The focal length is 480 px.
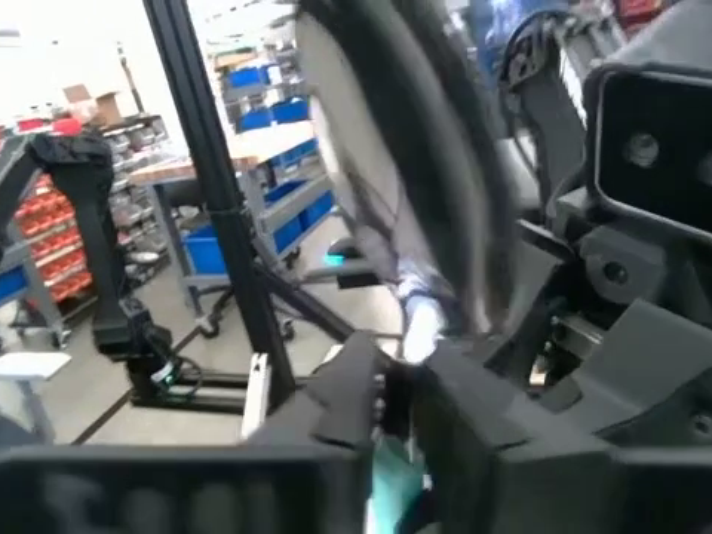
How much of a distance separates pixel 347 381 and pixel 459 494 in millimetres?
24

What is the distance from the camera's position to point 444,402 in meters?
0.079

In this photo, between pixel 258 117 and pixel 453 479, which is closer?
pixel 453 479

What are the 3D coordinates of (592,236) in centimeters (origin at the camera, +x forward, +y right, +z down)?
(13.3, 6.5, -0.8)

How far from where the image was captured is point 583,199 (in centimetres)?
13.8

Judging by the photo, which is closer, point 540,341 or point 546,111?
point 540,341

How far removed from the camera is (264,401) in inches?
23.86

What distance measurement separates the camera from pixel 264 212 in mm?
2407

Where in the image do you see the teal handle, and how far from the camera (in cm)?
(396, 473), 9.8 cm

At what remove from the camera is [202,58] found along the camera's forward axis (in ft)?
1.604

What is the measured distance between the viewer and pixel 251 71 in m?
4.634

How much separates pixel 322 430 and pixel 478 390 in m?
0.027

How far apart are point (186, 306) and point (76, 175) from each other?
8.165ft

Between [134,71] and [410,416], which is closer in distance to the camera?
[410,416]

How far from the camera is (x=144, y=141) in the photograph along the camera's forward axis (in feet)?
12.584

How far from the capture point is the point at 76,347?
113.19 inches

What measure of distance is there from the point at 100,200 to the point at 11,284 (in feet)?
8.591

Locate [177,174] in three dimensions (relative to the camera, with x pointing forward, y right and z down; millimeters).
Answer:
(2343, -879, -456)
